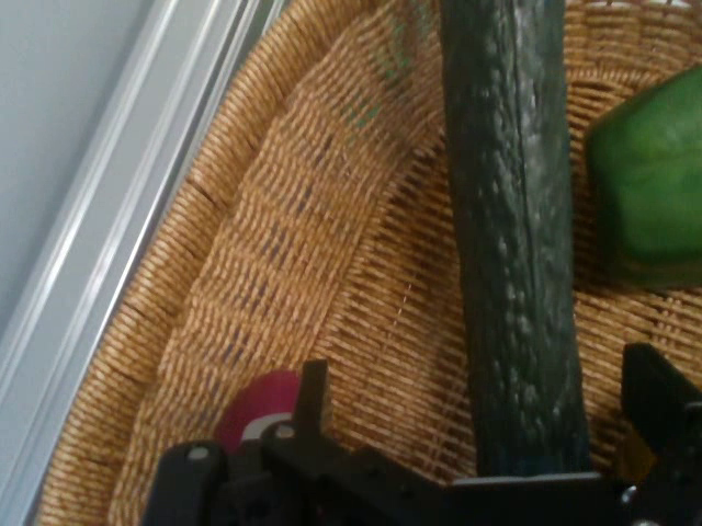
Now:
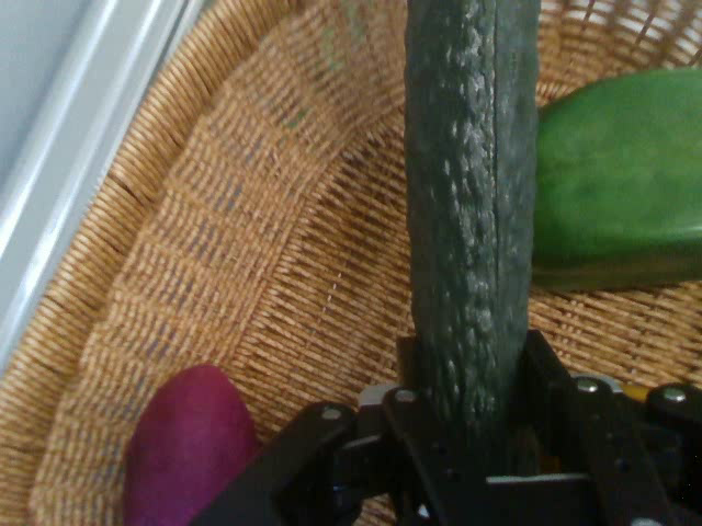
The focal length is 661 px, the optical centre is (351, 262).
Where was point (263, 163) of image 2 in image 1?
[333, 164]
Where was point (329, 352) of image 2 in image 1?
[407, 355]
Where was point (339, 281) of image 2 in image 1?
[414, 281]
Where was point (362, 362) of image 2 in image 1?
[442, 365]
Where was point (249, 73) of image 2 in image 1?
[321, 74]
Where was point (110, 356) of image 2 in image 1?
[186, 363]
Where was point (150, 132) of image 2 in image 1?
[227, 135]
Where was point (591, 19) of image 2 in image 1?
[674, 4]
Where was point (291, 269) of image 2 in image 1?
[364, 270]
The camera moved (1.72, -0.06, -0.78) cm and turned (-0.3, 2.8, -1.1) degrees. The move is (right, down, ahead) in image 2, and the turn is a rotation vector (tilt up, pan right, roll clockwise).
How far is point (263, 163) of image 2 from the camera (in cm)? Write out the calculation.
Match in image 1: (333, 164)
Lens distortion: small
Without the rotation = (333, 164) rotated by (0.3, -2.8, 1.1) degrees = (303, 160)
Disparity in x = 303 - 263 = 40 px
Pixels from centre = 303 - 351 = -48 px
Depth = (focal length * move right - pixels from centre * move ahead) / disparity = (661 * 1.72 - (-48) * (-0.78)) / 40 = (1136.92 - 37.44) / 40 = 1099.48 / 40 = 27.5 cm
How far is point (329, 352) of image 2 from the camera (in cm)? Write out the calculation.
Match in image 1: (407, 355)
Lens distortion: small
Without the rotation = (407, 355) rotated by (0.3, -2.8, 1.1) degrees = (373, 352)
Disparity in x = 373 - 329 = 44 px
Pixels from centre = 373 - 351 = 22 px
Depth = (focal length * move right - pixels from centre * move ahead) / disparity = (661 * 1.72 - 22 * (-0.78)) / 44 = (1136.92 - (-17.16)) / 44 = 1154.08 / 44 = 26.2 cm
